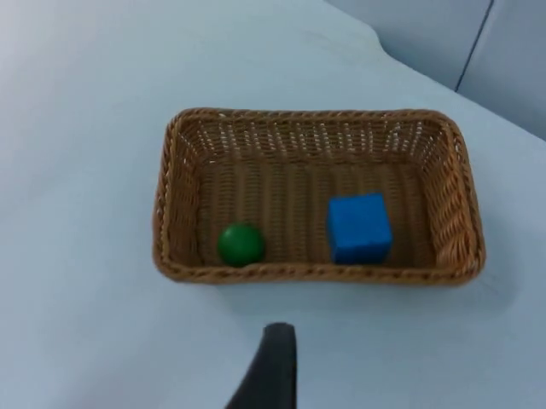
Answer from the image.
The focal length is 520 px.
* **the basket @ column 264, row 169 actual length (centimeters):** 29.5
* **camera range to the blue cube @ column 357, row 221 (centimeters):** 46.7
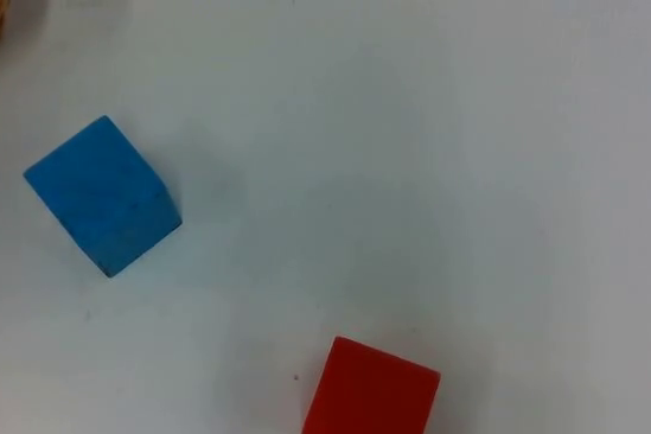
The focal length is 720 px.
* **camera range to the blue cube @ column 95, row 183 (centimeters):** 34.3
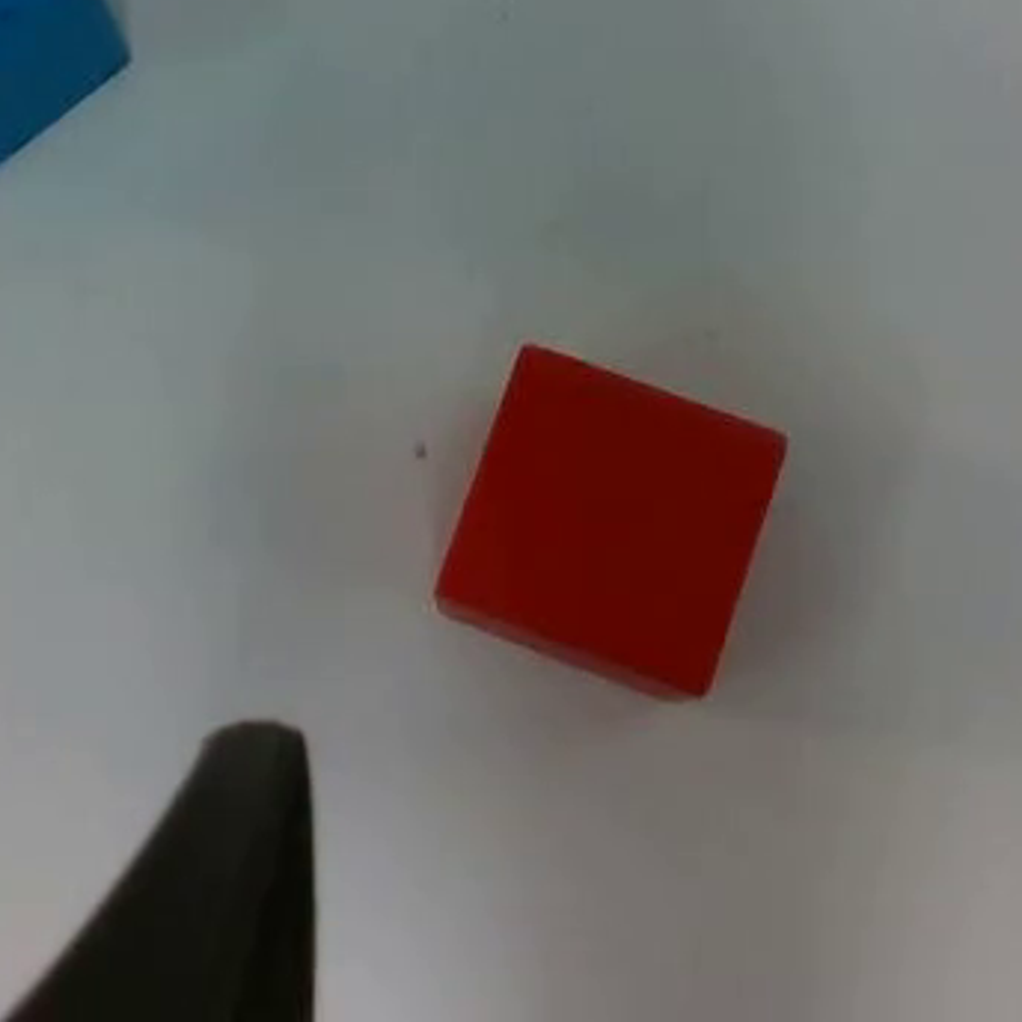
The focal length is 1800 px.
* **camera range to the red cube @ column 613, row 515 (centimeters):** 30.7
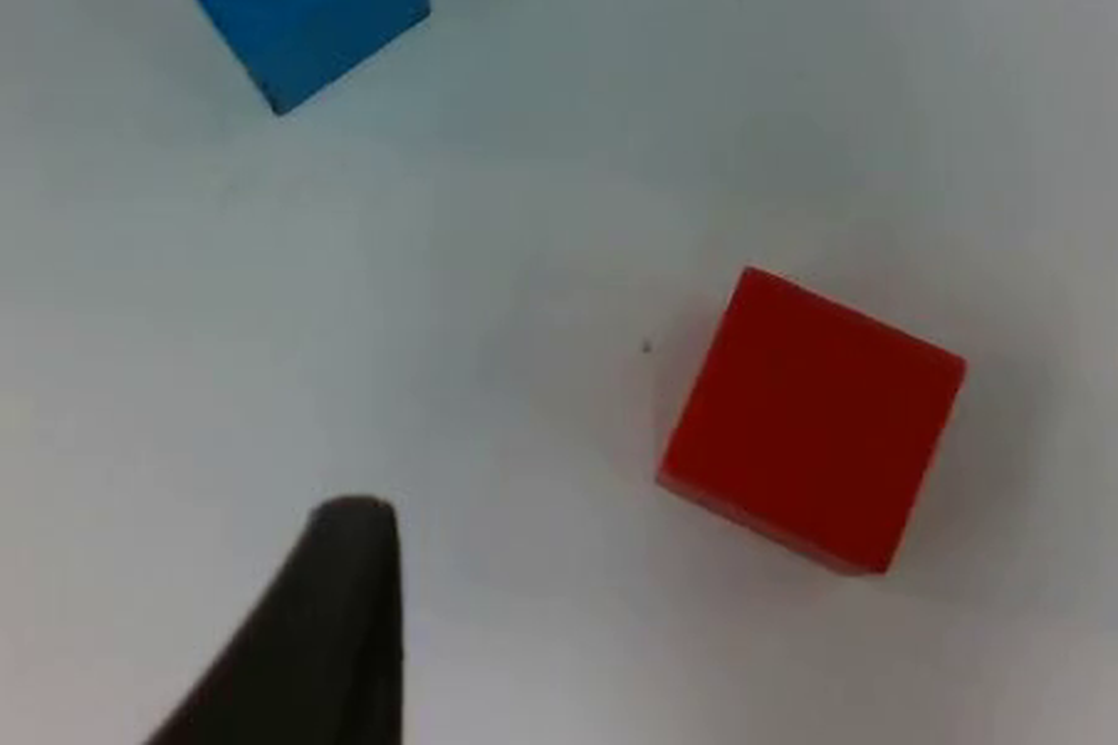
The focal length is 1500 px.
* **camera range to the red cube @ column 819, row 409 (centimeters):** 31.1
